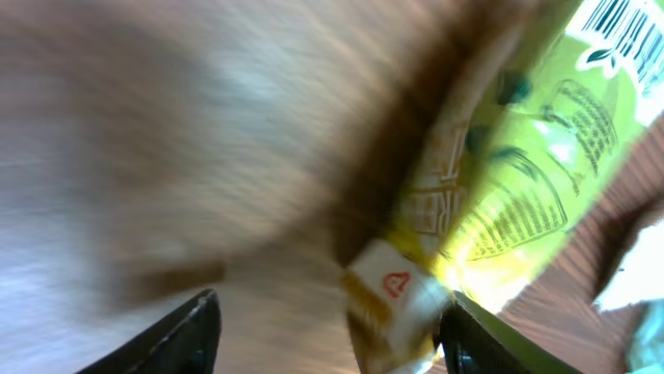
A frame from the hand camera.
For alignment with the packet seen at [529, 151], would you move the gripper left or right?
right

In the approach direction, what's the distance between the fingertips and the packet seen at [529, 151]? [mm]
~17 millimetres

